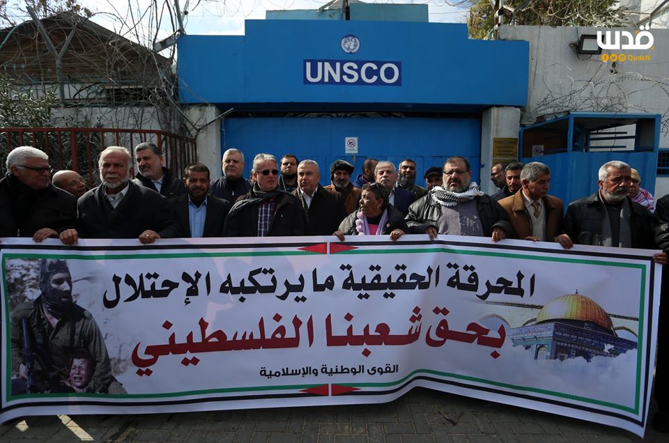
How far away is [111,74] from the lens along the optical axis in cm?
782

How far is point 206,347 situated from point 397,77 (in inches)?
248

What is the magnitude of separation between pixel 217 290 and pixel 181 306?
268 millimetres

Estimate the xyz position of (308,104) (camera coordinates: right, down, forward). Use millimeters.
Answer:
(-499, -2241, 7699)

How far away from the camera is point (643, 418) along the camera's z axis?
256 cm

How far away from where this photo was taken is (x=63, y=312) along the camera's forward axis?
2.72 meters

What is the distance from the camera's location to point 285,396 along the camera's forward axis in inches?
111

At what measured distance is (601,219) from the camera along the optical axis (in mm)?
3080

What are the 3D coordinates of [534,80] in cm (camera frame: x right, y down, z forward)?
(396, -279, 798)

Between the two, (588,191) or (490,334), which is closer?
(490,334)

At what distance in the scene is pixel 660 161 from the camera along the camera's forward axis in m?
8.31

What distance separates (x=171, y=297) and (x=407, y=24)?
677 centimetres

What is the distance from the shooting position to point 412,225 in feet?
11.0

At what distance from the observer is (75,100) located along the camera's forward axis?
7676 millimetres

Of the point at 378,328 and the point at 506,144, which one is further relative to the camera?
the point at 506,144

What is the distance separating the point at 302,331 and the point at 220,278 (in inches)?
27.1

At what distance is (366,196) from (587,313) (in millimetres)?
1727

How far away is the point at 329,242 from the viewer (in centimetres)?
291

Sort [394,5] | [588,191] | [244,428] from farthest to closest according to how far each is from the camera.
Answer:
[394,5] → [588,191] → [244,428]

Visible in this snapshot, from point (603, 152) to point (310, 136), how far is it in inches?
205

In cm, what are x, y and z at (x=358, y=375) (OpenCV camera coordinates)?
(17, 109, 286)

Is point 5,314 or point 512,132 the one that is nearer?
point 5,314

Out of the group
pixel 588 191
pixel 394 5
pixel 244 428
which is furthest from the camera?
pixel 394 5
